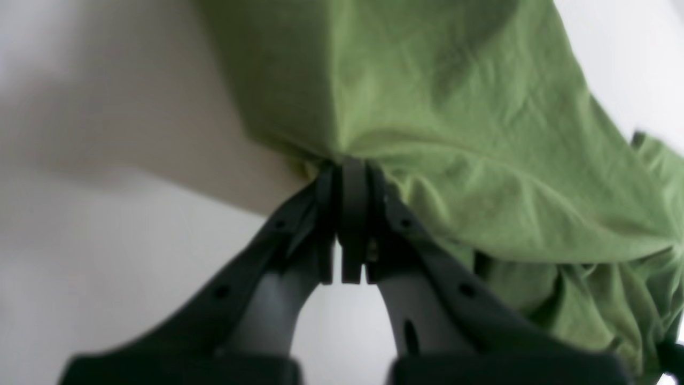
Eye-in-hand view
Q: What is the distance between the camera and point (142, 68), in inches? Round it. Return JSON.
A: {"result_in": 6}
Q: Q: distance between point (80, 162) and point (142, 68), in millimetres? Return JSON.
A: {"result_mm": 53}
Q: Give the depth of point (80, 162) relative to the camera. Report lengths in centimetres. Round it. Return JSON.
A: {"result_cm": 13}
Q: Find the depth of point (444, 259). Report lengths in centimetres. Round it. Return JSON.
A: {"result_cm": 7}
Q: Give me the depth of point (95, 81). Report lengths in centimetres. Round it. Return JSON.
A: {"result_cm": 13}
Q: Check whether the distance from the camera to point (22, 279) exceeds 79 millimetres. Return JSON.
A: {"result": true}
